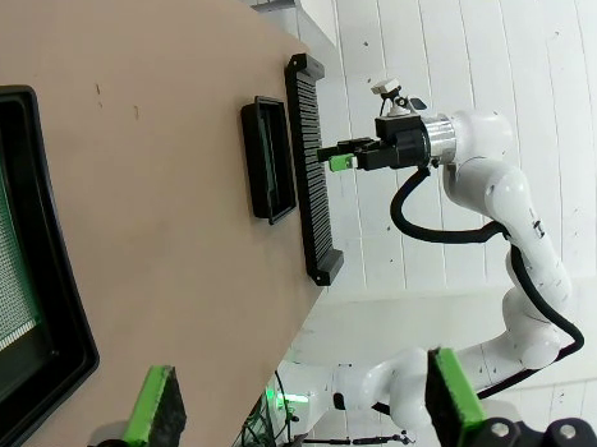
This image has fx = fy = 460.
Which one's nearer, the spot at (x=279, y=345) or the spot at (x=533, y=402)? the spot at (x=279, y=345)
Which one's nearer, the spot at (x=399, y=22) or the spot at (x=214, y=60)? the spot at (x=214, y=60)
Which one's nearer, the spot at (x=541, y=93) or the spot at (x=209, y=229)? the spot at (x=209, y=229)
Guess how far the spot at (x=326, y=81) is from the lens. about 2.04 m
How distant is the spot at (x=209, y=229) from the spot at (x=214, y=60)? about 0.22 m
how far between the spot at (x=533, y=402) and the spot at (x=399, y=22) about 1.99 m
